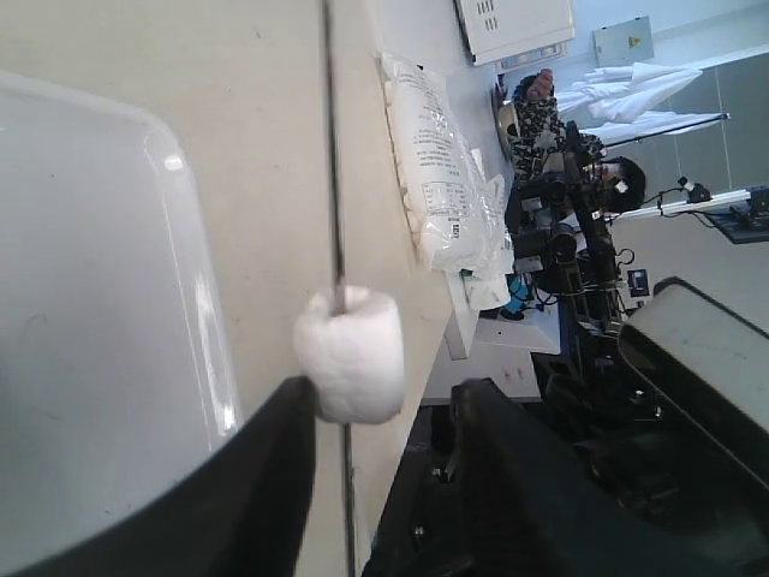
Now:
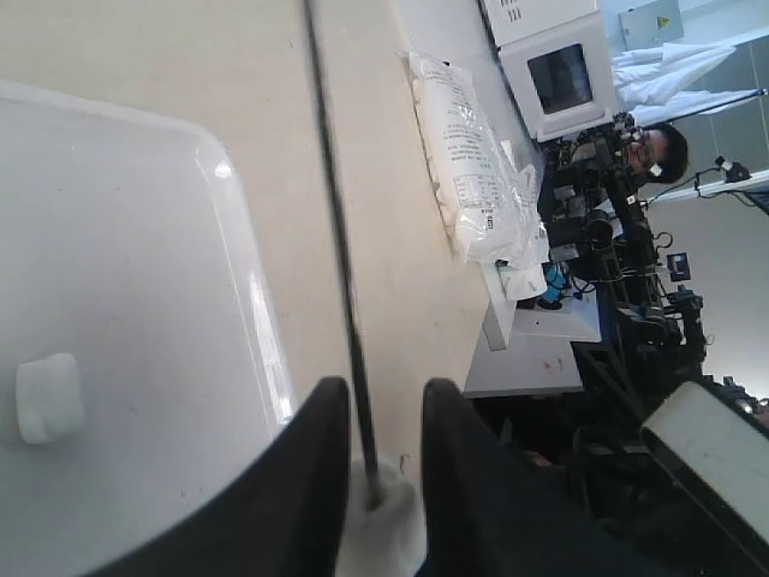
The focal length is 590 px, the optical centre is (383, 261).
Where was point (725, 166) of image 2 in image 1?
[687, 186]
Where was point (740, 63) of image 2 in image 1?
[706, 86]
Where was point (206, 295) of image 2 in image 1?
[146, 296]
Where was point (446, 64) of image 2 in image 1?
[420, 67]
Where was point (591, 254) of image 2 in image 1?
[555, 267]
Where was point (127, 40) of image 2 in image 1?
[74, 16]
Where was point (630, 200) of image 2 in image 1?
[594, 215]
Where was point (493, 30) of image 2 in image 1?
[469, 38]
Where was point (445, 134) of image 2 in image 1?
[415, 138]
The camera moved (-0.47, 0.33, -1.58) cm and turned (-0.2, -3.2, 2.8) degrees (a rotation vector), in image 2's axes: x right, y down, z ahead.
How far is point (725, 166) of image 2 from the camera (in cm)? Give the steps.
In image 1: (687, 186)
Lens distortion: small
Without the rotation = (687, 186) rotated by (0.2, 3.2, -2.8) degrees = (726, 165)
Shift in x = 726 - 725 = 1 px, too small to triangulate
Depth by eye: about 157.3 cm
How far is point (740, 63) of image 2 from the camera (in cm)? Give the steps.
In image 1: (706, 86)
Lens distortion: small
Without the rotation = (706, 86) rotated by (0.2, 3.2, -2.8) degrees = (741, 61)
Shift in y = 61 - 63 = -2 px, too small to triangulate
Depth by eye: about 452.4 cm
